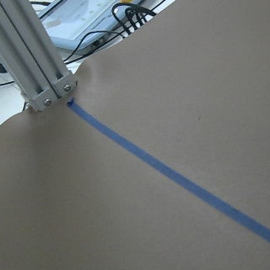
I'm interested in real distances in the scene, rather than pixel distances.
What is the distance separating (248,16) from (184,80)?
0.487 feet

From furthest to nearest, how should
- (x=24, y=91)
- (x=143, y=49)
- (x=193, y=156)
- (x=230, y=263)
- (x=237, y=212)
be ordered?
(x=143, y=49) → (x=24, y=91) → (x=193, y=156) → (x=237, y=212) → (x=230, y=263)

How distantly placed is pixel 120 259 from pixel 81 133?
6.89 inches

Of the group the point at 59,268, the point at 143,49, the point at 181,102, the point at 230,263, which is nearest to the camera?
the point at 230,263

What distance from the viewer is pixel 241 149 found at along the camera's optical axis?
1.281ft

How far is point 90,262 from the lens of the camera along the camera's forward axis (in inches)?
14.30

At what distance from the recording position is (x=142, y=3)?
858 millimetres

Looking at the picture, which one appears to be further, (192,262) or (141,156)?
(141,156)

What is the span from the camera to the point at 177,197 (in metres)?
0.377

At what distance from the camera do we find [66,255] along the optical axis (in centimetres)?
37.6

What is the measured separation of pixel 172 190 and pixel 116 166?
0.073 m

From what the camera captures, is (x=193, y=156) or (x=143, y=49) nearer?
(x=193, y=156)

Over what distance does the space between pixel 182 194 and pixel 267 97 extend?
0.148 m

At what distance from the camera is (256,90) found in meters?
0.438

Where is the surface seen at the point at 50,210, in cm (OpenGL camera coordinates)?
(-8.5, -7.6, -41.9)

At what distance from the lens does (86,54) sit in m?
0.759

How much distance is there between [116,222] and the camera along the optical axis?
382 mm

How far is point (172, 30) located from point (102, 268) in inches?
14.05

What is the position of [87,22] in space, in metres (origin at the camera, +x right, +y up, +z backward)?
(-0.095, 0.227, -0.801)

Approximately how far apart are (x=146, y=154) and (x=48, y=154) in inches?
4.84

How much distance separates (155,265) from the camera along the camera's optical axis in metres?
0.340

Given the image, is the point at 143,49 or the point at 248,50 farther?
the point at 143,49

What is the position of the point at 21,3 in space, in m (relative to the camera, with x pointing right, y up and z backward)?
(-0.131, 0.152, -0.464)
